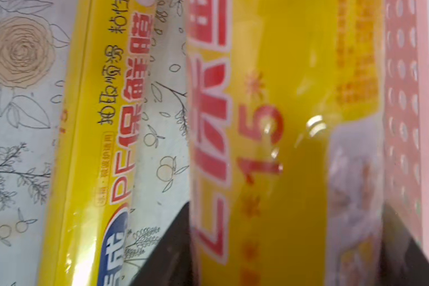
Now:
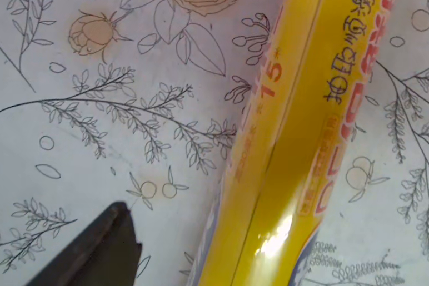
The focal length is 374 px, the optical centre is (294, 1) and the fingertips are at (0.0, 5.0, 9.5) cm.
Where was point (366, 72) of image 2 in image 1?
[131, 98]
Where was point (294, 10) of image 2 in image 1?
[71, 71]
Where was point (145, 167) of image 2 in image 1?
out of view
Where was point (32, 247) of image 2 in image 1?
out of view
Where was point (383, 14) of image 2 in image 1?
[134, 57]
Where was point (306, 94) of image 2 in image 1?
[85, 124]
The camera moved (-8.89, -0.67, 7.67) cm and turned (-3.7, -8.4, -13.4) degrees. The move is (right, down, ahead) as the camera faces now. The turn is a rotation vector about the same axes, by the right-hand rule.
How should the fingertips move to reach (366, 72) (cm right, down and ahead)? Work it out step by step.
Match in image 1: (131, 98)
Lens distortion: small
Without the rotation = (131, 98) rotated by (3.7, 8.4, 13.4) degrees = (180, 37)
Parallax in x = 180 - 366 = -186 px
Pixels from centre = 180 - 294 = -114 px
Depth = (focal length * move right - pixels from centre * move ahead) / parallax = (374 * (-8.89) - (-114) * 7.67) / (-186) = (-3324.86 - (-874.38)) / (-186) = -2450.48 / (-186) = 13.2 cm
Right of the camera = (x - centre x) * depth / focal length = (366 - 294) * 13.2 / 374 = 2.5 cm
Down from the camera = (y - centre y) * depth / focal length = (72 - 1) * 13.2 / 374 = 2.5 cm
Offset = (right, down, depth) - fingertips = (2.5, 2.5, 13.2) - (0.0, 5.0, 9.5) = (2.5, -2.5, 3.7) cm
Between the fingers? no
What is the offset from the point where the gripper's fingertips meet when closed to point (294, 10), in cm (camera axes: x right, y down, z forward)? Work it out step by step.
Match in image 1: (71, 71)
Lens distortion: small
Without the rotation = (71, 71) rotated by (3.7, 8.4, 13.4) degrees = (134, -1)
Parallax in x = 134 - 294 = -160 px
Pixels from centre = 134 - 294 = -160 px
Depth = (focal length * move right - pixels from centre * move ahead) / parallax = (374 * (-8.89) - (-160) * 7.67) / (-160) = (-3324.86 - (-1227.2)) / (-160) = -2097.66 / (-160) = 13.1 cm
Right of the camera = (x - centre x) * depth / focal length = (294 - 294) * 13.1 / 374 = 0.0 cm
Down from the camera = (y - centre y) * depth / focal length = (10 - 1) * 13.1 / 374 = 0.3 cm
Offset = (right, down, depth) - fingertips = (0.0, 0.3, 13.1) - (0.0, 5.0, 9.5) = (0.0, -4.7, 3.6) cm
Between the fingers? no
